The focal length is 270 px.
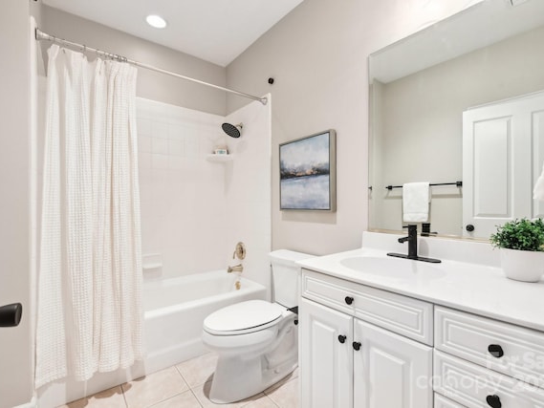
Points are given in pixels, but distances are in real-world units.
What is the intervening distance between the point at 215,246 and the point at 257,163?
99 centimetres

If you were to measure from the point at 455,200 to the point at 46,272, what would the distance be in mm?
2134

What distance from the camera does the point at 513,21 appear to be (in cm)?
108

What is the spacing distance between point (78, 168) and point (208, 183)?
1.24 metres

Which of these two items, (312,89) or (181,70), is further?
(181,70)

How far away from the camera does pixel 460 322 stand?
2.38 feet

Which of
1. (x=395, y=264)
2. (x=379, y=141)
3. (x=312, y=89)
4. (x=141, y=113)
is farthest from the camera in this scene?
(x=141, y=113)

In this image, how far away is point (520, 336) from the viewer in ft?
2.06

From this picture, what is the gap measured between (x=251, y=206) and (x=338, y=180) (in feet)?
3.22

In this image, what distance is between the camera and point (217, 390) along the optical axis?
1565mm

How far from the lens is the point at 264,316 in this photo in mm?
1613

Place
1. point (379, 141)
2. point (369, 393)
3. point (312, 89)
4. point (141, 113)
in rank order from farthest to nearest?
point (141, 113)
point (312, 89)
point (379, 141)
point (369, 393)

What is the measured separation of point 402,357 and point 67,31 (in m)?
2.92

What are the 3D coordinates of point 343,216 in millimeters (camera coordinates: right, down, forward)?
(452, 78, 1680)

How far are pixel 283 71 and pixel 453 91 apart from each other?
124 cm

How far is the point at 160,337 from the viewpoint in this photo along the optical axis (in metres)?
1.86

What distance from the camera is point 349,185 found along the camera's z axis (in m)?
1.64

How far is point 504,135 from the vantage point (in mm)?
1087

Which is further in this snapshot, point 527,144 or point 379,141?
point 379,141

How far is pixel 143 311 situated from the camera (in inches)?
69.8

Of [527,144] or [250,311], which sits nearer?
[527,144]

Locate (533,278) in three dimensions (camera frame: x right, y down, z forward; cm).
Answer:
(89, 25, 90)

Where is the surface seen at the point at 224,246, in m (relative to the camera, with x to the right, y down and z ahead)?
(-0.49, 0.45, 2.82)
